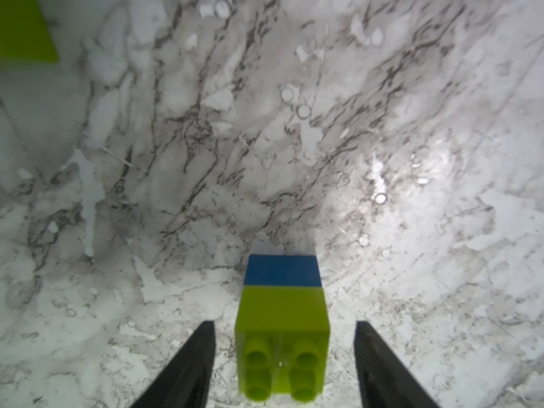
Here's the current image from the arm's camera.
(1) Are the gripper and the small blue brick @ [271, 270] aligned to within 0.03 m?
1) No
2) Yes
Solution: 2)
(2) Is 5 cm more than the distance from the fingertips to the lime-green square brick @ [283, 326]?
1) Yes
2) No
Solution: 1)
